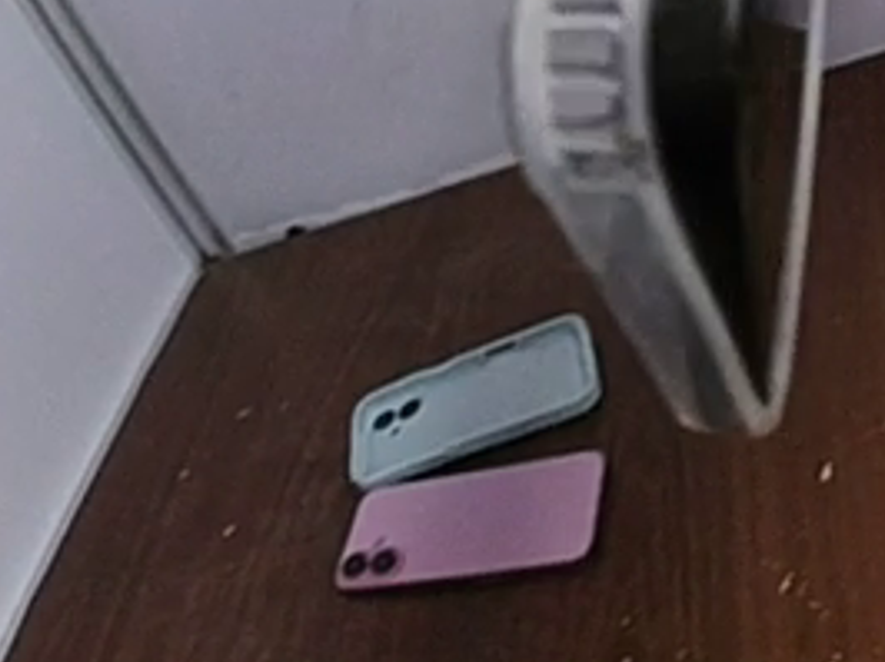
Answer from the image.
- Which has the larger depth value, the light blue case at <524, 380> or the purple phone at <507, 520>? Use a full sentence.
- Of the light blue case at <524, 380> and the purple phone at <507, 520>, the one farther from the camera is the light blue case.
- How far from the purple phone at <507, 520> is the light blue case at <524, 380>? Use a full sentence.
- The segment joining the light blue case at <524, 380> and the purple phone at <507, 520> has a length of 10.3 centimetres.
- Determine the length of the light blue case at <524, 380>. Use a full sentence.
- At full length, the light blue case at <524, 380> measures close to 15.5 centimetres.
